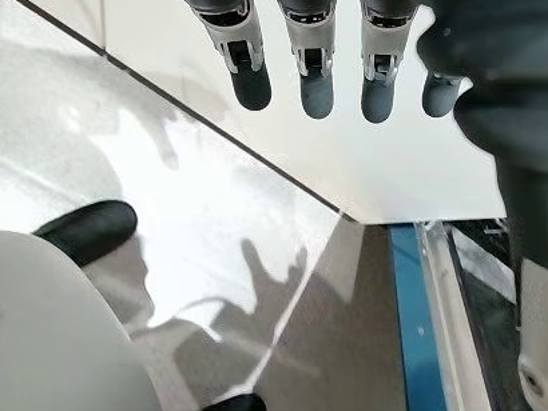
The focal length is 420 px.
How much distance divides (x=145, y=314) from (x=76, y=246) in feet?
0.43

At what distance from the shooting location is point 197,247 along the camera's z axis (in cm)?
66.7

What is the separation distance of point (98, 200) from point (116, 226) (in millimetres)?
49

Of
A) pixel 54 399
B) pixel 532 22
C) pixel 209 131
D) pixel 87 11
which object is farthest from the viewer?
pixel 209 131

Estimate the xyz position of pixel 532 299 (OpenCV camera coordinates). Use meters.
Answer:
(0.044, 0.016, 0.067)

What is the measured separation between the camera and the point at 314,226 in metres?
0.75

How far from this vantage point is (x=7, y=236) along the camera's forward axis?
205mm

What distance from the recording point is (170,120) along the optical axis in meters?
0.67

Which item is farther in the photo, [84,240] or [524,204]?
[84,240]

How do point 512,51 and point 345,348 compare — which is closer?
point 512,51

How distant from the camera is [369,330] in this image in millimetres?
769

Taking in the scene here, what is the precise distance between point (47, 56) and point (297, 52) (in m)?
0.58

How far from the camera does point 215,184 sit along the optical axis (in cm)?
69.0

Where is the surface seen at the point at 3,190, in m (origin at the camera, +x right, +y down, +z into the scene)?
(-0.331, -0.020, 0.583)

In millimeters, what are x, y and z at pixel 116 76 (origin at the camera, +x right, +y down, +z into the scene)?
(-223, -188, 651)

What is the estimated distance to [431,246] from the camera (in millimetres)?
527

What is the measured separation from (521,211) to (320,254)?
69.9 centimetres

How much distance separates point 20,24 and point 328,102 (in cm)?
60.3

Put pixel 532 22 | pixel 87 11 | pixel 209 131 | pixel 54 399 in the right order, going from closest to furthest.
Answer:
pixel 532 22 < pixel 54 399 < pixel 87 11 < pixel 209 131

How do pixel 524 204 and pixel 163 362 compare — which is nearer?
pixel 524 204

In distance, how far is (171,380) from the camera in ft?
2.05

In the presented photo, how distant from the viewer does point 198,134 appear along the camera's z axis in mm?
689

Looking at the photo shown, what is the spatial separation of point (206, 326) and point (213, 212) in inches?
6.79
